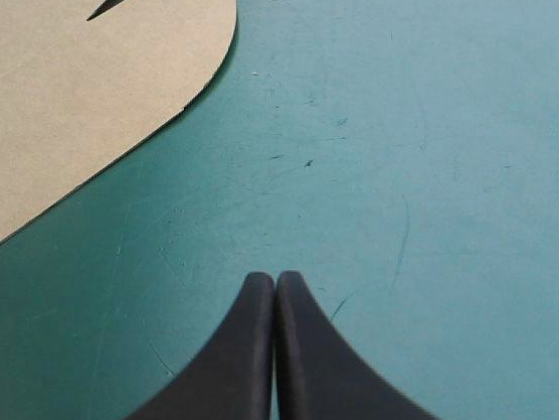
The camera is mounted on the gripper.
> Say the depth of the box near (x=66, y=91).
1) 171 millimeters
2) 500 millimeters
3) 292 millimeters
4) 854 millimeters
3) 292 millimeters
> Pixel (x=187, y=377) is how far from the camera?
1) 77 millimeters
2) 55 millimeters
1) 77 millimeters
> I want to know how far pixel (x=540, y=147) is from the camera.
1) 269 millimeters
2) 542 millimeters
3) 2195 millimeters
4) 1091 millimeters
1) 269 millimeters
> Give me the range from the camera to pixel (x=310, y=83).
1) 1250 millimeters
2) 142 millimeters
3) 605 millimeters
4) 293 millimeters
4) 293 millimeters
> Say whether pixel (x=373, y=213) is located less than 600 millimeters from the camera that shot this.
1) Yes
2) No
1) Yes
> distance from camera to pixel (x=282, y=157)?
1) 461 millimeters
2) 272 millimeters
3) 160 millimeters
2) 272 millimeters
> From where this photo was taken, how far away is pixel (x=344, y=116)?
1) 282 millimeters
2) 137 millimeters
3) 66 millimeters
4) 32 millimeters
1) 282 millimeters
